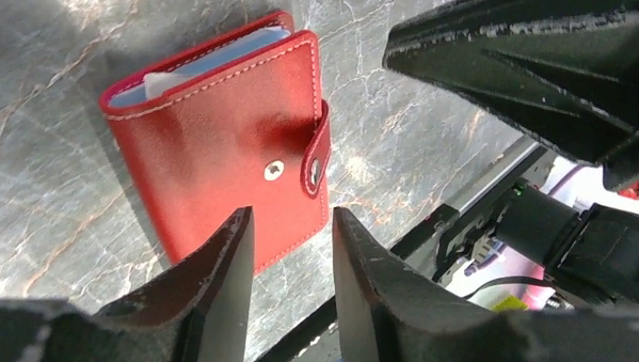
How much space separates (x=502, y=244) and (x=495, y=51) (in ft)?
1.252

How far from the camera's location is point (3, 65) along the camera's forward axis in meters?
0.116

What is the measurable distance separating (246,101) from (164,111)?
29 mm

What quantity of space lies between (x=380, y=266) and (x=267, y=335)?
211mm

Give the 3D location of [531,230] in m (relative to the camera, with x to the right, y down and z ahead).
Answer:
(0.194, 0.045, 0.435)

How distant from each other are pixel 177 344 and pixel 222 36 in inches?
4.92

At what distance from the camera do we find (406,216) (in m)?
0.344

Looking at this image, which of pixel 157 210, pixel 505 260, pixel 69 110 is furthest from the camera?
pixel 505 260

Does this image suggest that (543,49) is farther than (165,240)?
No

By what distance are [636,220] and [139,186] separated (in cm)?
39.9

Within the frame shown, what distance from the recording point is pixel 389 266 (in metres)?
0.097

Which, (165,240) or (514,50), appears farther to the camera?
(165,240)

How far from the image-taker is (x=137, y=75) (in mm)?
140

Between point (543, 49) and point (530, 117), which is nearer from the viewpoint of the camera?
point (543, 49)

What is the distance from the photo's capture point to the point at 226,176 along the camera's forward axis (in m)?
0.167

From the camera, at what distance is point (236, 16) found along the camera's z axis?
15.8 centimetres

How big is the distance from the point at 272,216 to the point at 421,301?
12.4 cm

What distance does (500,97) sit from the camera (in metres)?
0.161

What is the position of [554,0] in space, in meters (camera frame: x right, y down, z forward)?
(0.062, -0.048, 0.123)

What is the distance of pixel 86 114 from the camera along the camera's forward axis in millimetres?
139

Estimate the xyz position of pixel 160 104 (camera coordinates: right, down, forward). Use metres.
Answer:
(-0.047, -0.023, 0.134)

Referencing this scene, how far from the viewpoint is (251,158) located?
0.556ft

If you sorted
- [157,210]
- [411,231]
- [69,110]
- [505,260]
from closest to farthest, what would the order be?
1. [69,110]
2. [157,210]
3. [411,231]
4. [505,260]
